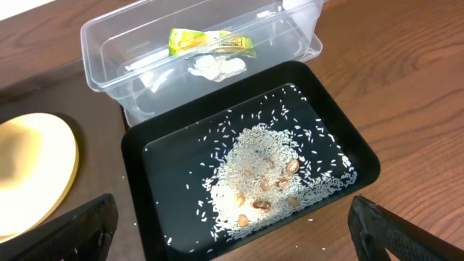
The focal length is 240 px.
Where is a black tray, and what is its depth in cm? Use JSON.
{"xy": [164, 147], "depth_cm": 33.0}
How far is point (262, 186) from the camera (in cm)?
28.9
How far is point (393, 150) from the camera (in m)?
0.29
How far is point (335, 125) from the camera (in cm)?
29.8
